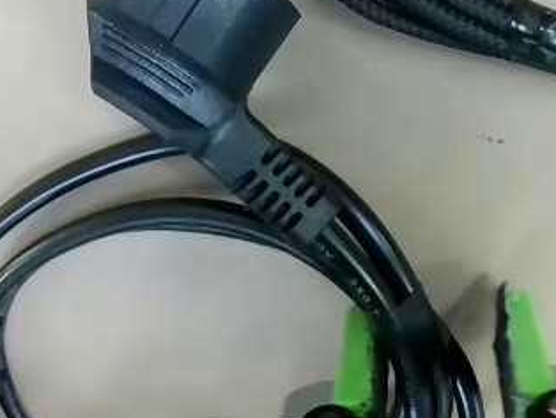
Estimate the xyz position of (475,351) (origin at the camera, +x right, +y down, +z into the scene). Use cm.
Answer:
(5.4, 4.0, 16.8)

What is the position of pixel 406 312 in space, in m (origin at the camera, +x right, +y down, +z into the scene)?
(0.027, 0.022, 0.131)

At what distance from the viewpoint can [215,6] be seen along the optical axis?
4.17 inches

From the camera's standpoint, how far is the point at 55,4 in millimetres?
143

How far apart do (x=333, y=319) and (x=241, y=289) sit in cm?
2.6

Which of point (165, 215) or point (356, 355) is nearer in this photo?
point (356, 355)

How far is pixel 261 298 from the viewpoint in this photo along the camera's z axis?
17.1 cm

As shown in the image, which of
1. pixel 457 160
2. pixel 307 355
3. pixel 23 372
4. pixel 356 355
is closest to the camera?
pixel 356 355

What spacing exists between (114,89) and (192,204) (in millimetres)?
48

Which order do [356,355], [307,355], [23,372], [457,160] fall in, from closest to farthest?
1. [356,355]
2. [457,160]
3. [307,355]
4. [23,372]

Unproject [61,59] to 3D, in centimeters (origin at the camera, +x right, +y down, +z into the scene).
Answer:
(-5.4, -3.6, 14.9)

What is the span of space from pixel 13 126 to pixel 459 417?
135 millimetres

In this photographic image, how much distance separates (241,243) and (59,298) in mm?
62

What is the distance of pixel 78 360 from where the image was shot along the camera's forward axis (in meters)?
0.194

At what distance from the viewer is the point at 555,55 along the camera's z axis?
11.5cm

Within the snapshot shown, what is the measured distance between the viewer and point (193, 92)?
4.41 inches

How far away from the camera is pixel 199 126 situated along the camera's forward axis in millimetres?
115

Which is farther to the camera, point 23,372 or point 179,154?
point 23,372

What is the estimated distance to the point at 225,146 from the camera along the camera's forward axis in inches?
4.62

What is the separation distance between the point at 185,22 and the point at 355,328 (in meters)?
0.072

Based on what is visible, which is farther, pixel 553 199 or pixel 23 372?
pixel 23 372

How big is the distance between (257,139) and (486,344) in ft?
0.303

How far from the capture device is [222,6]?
0.106 m
